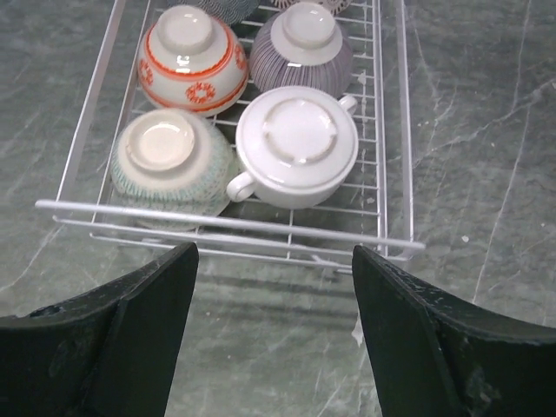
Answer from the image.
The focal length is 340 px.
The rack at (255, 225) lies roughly 11.9 centimeters from the fingertips.
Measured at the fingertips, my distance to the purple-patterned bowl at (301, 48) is 23.6 centimeters.
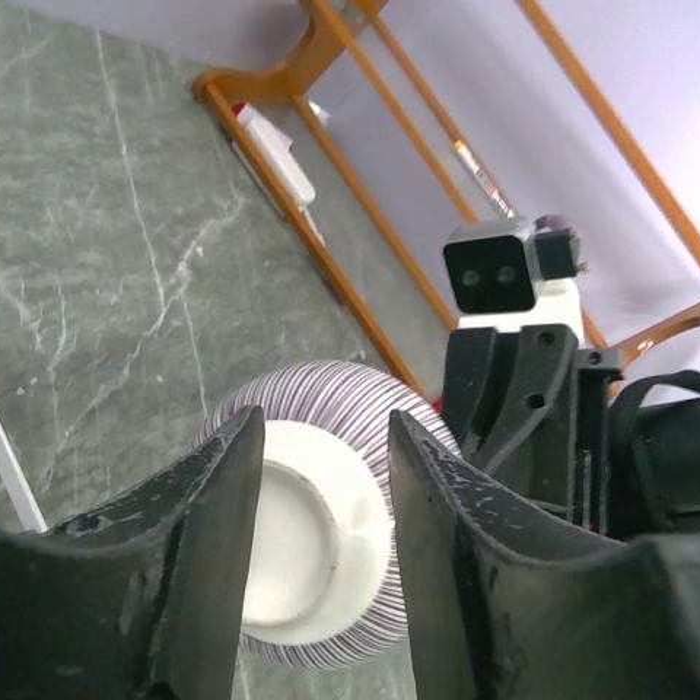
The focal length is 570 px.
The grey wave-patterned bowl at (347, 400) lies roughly 1.8 centimeters from the fingertips.
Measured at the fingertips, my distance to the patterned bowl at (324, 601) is 4.3 centimeters.
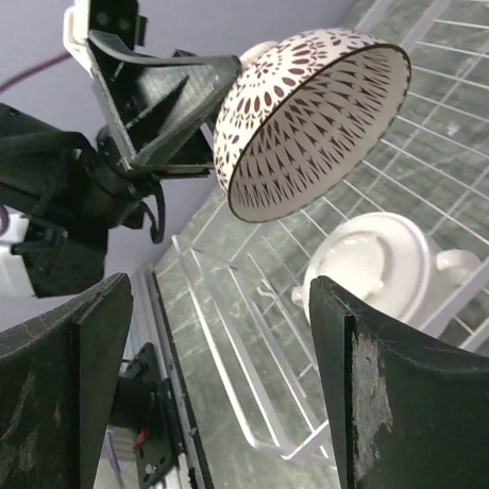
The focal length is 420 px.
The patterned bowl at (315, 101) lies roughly 14.4 centimeters from the fingertips.
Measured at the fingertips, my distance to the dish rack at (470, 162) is 32.5 centimeters.
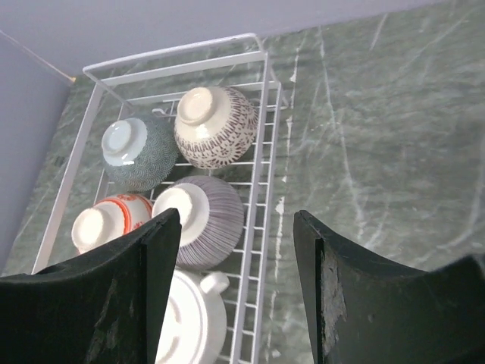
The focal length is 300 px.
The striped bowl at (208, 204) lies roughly 16.5 centimeters from the fingertips.
